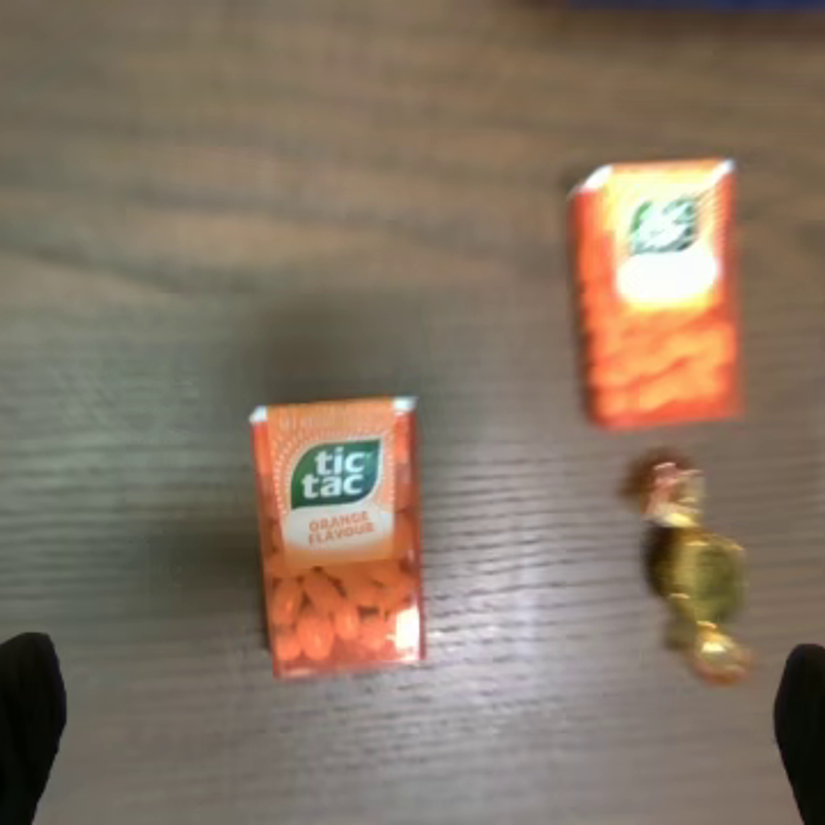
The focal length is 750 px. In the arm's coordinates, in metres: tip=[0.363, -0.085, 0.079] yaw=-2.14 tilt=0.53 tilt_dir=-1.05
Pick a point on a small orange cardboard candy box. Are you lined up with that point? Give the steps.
Small orange cardboard candy box: pixel (335, 448)
Where the gripper would land: (338, 567)
Error right in the image ≈ -0.001 m
Error up in the image ≈ 0.028 m
Image right, in the arm's axes = (cos(yaw), sin(yaw)) = (cos(-2.14), sin(-2.14)) = (-0.539, -0.842)
Image up, in the arm's axes = (-sin(yaw), cos(yaw)) = (0.842, -0.539)
Move = error right * image right + error up * image up = -0.001 * (-0.539, -0.842) + 0.028 * (0.842, -0.539) = (0.024, -0.014) m
Goal = tip + move = (0.363, -0.085) + (0.024, -0.014) = (0.387, -0.099) m
Length of the move = sqrt(0.024^2 + (-0.014)^2) = 0.028 m
Lined up (within 0.02 m)? 0.028 >= 0.02, so no
